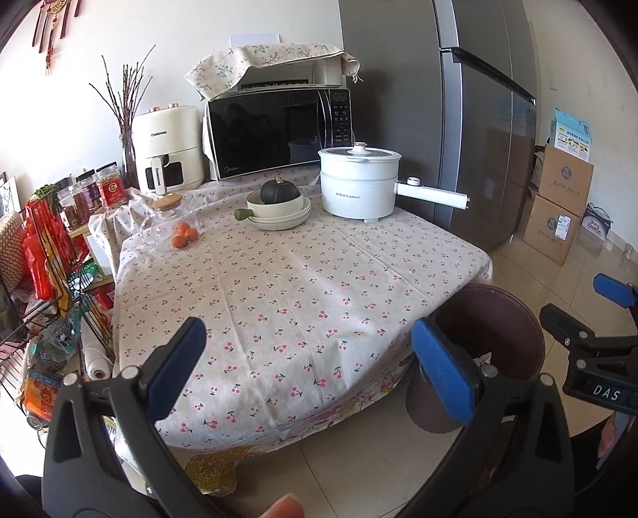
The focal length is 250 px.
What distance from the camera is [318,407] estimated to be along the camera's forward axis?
0.29 meters

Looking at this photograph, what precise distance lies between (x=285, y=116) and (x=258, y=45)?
0.24 meters

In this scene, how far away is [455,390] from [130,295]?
56.4 centimetres

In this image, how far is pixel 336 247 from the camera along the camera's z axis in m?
0.54

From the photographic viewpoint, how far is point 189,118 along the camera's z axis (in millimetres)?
623

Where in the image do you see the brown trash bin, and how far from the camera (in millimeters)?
(489, 330), 430 millimeters

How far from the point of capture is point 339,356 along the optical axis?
31.0cm

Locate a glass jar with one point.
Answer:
[169, 218]

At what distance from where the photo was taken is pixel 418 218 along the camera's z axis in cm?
65.7

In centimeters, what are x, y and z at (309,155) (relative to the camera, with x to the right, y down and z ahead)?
(0.4, -30.8, 74.9)

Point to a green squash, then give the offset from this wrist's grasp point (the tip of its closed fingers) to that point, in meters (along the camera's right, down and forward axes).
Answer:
[279, 191], offset (-0.072, -0.186, 0.476)

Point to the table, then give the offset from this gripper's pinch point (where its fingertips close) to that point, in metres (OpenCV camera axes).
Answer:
(303, 279), offset (-0.009, 0.020, 0.326)

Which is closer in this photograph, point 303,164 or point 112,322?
point 112,322

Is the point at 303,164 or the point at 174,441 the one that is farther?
the point at 303,164

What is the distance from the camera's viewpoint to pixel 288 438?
335 mm

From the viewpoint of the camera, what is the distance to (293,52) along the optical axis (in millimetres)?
515

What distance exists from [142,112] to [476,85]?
45.27 inches

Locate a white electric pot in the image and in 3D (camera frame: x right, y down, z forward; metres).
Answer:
[358,182], at (0.124, -0.170, 0.588)

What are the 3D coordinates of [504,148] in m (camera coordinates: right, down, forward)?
(0.750, -0.392, 0.653)

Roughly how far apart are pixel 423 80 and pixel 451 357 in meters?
0.81

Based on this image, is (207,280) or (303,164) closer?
(207,280)

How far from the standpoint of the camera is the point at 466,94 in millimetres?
469
